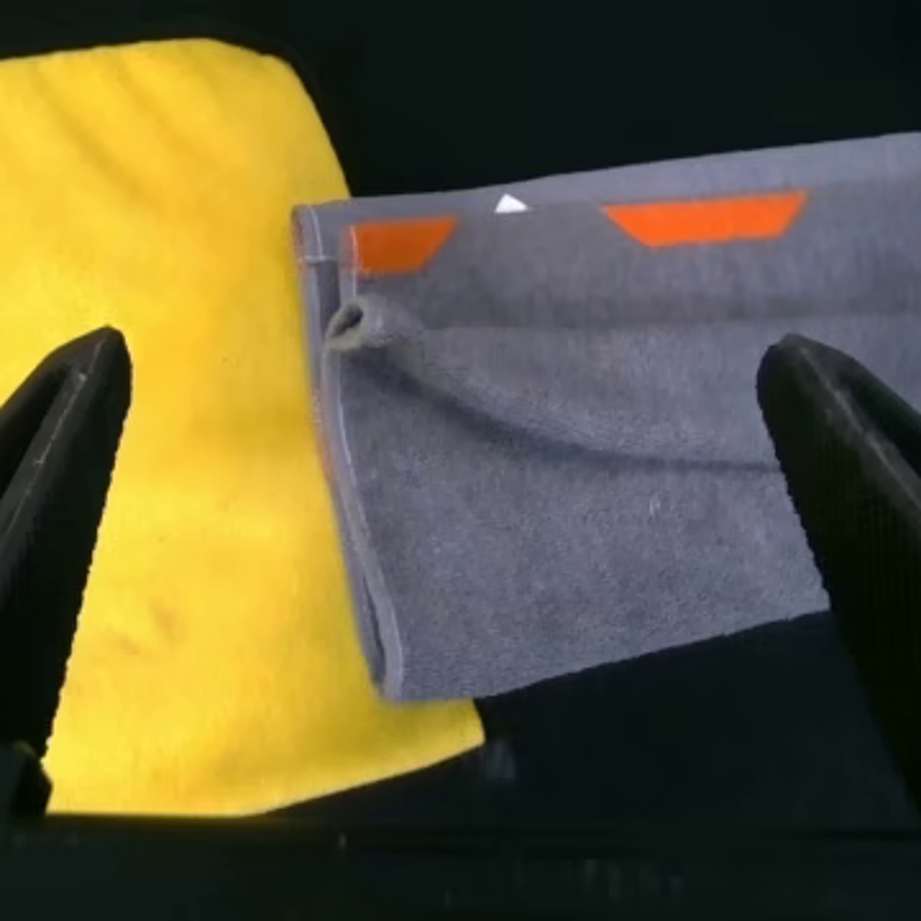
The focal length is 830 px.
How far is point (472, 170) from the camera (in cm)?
31.3
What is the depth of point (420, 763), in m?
0.27
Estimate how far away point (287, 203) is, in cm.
29.3
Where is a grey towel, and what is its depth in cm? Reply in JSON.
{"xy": [571, 525], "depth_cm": 29.2}
